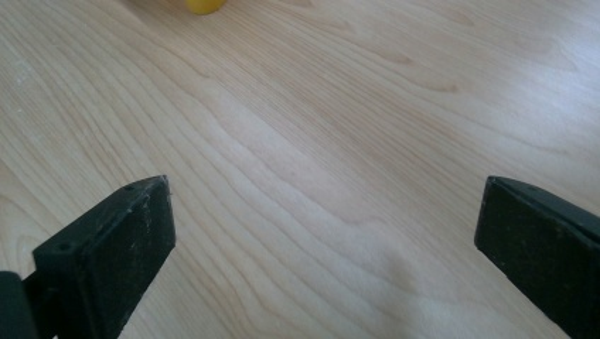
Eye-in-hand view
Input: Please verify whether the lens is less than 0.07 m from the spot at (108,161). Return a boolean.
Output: false
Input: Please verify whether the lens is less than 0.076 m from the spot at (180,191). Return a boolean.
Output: false
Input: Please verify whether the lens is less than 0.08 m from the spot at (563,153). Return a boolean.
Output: false
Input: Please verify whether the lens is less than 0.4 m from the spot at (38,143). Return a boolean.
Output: true
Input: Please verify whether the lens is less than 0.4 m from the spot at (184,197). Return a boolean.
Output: true
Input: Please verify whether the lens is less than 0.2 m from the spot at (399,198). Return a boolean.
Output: true
